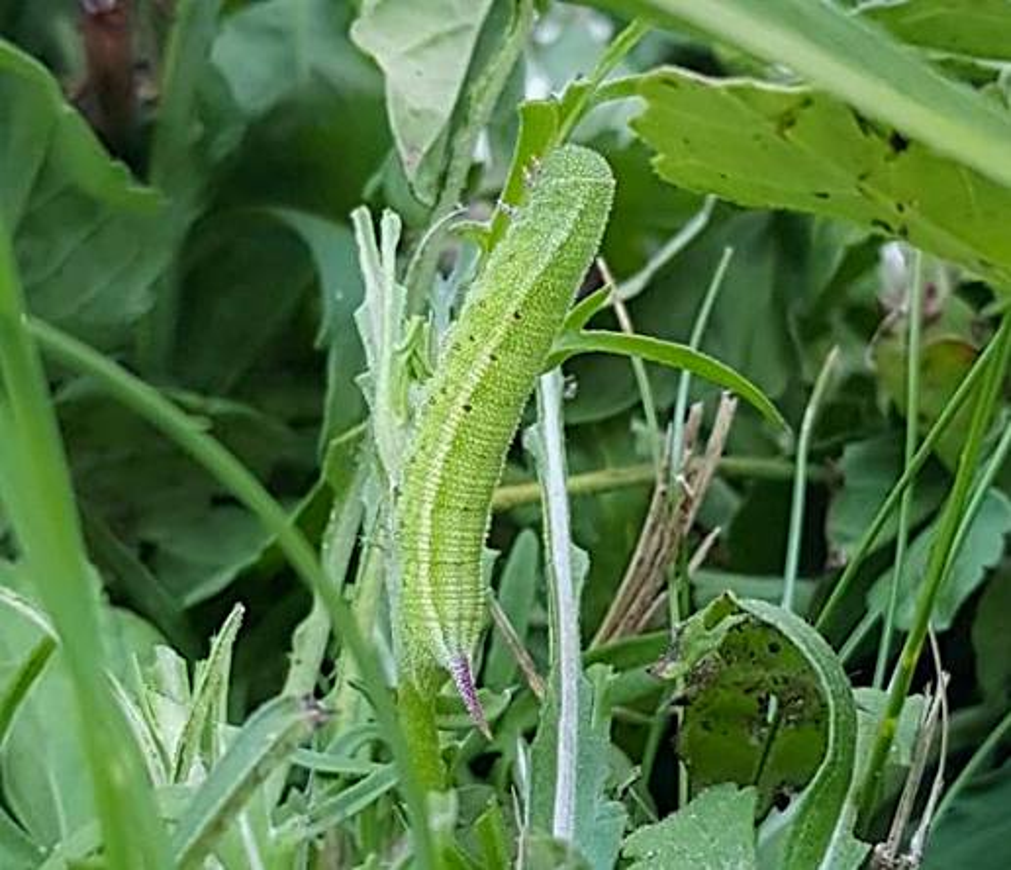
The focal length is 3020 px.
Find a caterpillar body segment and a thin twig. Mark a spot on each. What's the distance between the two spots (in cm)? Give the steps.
Caterpillar body segment: at (488, 408), depth ≈ 23.5 cm
Thin twig: at (518, 649), depth ≈ 27.4 cm
Gap across the image ≈ 2.2 cm
Depth gap = 27.4 - 23.5 = 3.9 cm
Total distance = √(gap across the image² + depth gap²) = √(2.2² + 3.9²) = 4.5 cm
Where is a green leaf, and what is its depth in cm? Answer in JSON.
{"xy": [665, 359], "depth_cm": 25.6}
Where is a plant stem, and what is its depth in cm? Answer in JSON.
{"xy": [561, 600], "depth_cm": 24.8}
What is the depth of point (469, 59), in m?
0.327
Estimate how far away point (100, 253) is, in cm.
37.0
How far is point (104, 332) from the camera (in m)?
0.373
